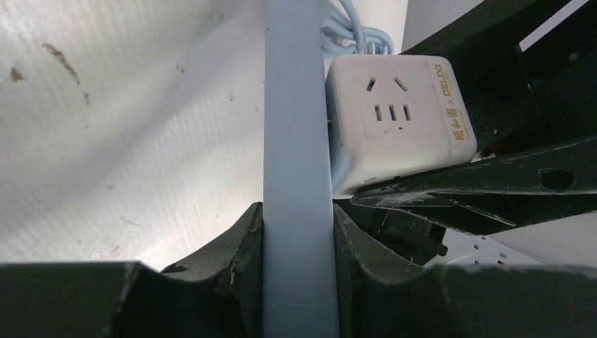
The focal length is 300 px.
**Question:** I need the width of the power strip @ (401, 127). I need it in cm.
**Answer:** 6.2 cm

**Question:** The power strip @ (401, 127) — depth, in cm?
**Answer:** 13.2 cm

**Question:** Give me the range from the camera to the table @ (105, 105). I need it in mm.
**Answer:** 140 mm

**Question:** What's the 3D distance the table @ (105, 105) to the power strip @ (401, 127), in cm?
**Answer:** 13.9 cm

